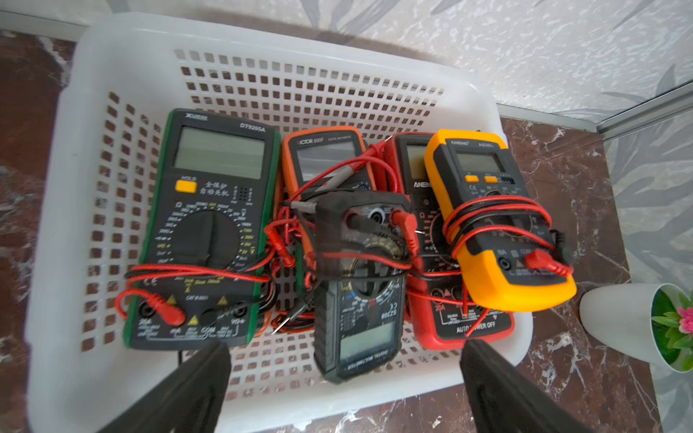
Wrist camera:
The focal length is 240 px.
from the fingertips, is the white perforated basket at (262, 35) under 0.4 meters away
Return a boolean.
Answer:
true
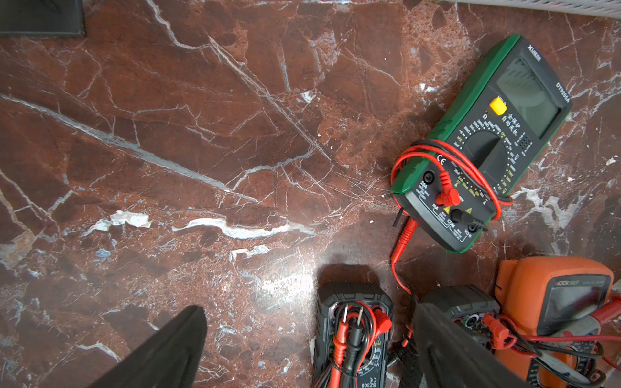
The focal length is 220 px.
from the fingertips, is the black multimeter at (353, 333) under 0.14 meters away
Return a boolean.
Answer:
true
